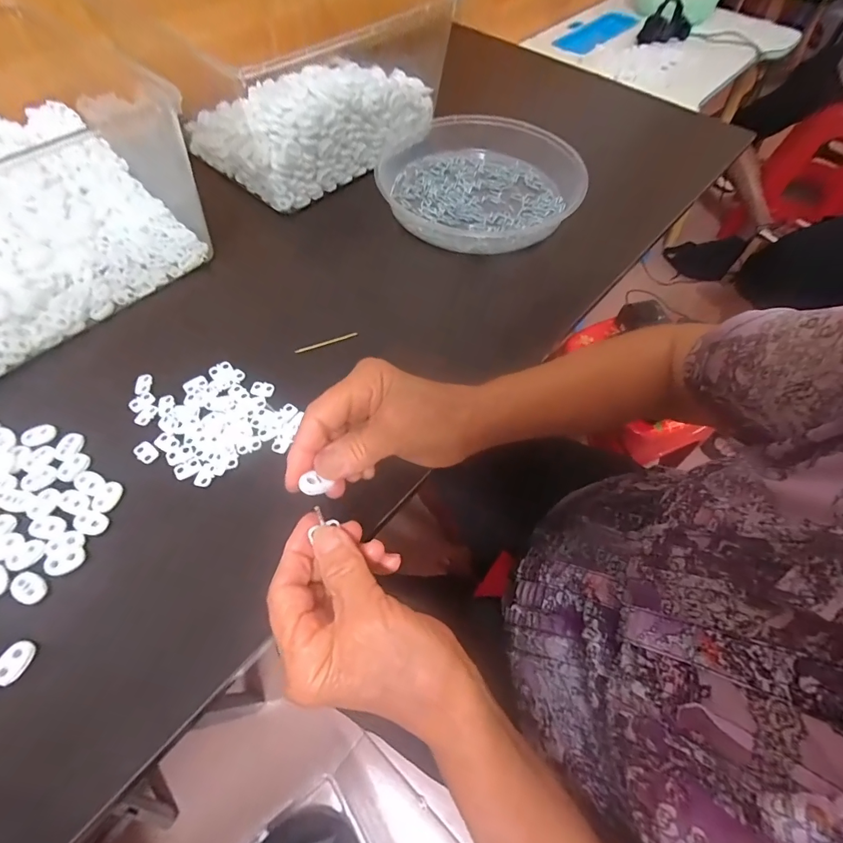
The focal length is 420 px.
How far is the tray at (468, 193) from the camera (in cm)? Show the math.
Endpoints: (376, 184), (588, 184)
True span ≈ 24.8 cm
Span in pixels = 588 − 376 = 212 px
Distance = focal length × true span / span in pixels = 420 × 24.8 / 212 = 49.1 cm
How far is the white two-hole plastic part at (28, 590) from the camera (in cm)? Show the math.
Endpoints: (9, 588), (48, 588)
True span ≈ 2.5 cm
Span in pixels = 48 − 9 = 39 px
Distance = focal length × true span / span in pixels = 420 × 2.5 / 39 = 26.9 cm
